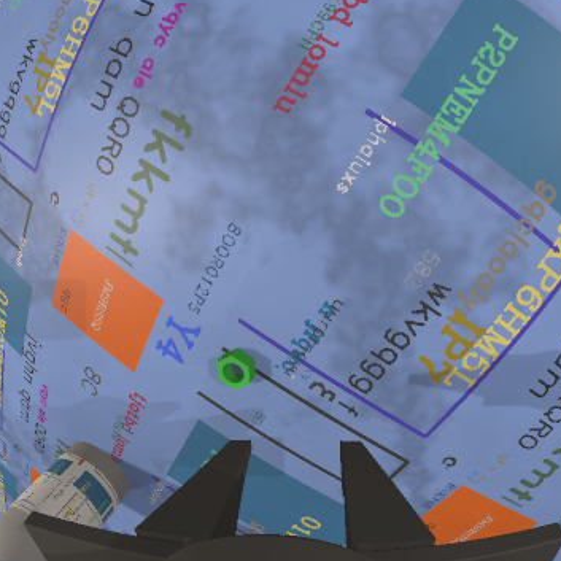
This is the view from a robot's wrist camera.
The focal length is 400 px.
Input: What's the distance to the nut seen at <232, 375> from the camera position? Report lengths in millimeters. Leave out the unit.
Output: 189
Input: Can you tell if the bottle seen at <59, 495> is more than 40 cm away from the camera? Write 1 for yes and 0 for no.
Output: 0
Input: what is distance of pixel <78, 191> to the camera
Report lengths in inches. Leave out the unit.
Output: 7.4
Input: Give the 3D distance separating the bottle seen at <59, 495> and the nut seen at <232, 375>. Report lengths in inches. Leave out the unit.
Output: 5.8
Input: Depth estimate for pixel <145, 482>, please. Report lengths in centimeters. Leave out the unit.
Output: 24.5
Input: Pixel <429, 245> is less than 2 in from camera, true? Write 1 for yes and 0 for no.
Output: 0
